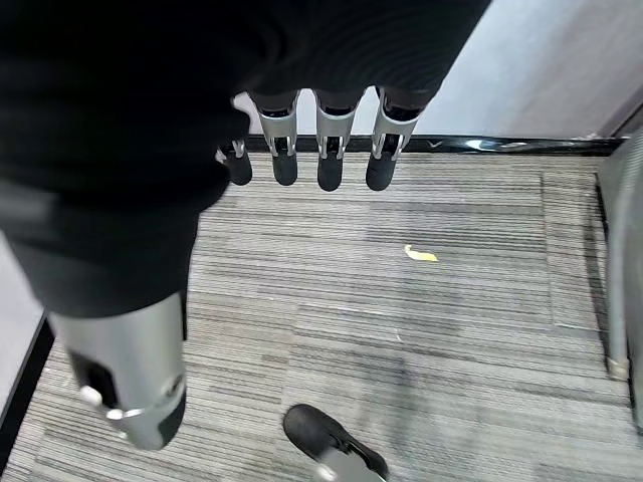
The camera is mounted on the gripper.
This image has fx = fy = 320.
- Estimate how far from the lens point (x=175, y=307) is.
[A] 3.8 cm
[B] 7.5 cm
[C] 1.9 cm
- B
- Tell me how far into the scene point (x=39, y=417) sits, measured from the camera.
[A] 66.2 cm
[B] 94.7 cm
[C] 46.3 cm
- A
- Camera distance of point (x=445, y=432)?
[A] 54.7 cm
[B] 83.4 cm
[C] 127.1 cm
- A
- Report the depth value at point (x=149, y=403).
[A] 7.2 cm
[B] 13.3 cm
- A
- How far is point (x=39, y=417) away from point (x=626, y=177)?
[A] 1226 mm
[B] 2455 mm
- A
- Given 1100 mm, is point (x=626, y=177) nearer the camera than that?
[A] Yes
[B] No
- A
